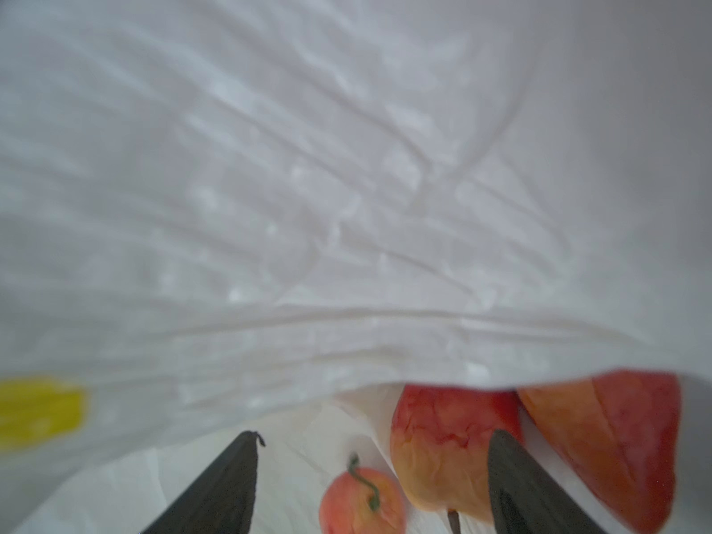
What's the camera depth reading for the surface at <491, 475>?
=> Its depth is about 8.9 cm.
What's the camera depth reading for the surface at <691, 404>?
=> Its depth is about 11.2 cm.
What's the camera depth reading for the surface at <207, 511>?
=> Its depth is about 6.3 cm.
What's the camera depth reading for the surface at <603, 415>?
=> Its depth is about 10.2 cm.
What's the camera depth reading for the surface at <540, 493>?
=> Its depth is about 6.6 cm.
What's the camera depth reading for the surface at <315, 443>?
=> Its depth is about 17.8 cm.
what is distance between the surface at <588, 430> and the surface at <207, 511>
=> ~11.9 cm
